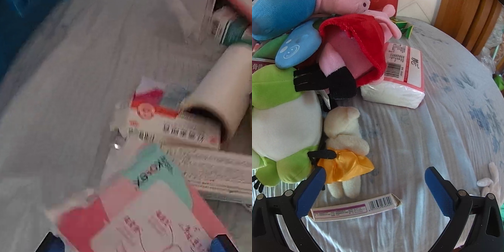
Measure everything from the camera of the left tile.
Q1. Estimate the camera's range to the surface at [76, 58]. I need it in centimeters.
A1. about 24 centimeters

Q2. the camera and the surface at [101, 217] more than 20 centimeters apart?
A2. no

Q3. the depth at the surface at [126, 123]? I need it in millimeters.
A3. about 174 millimeters

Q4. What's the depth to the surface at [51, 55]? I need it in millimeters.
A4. about 248 millimeters

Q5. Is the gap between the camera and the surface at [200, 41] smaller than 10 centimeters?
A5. no

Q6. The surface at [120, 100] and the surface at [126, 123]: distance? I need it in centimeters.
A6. about 4 centimeters

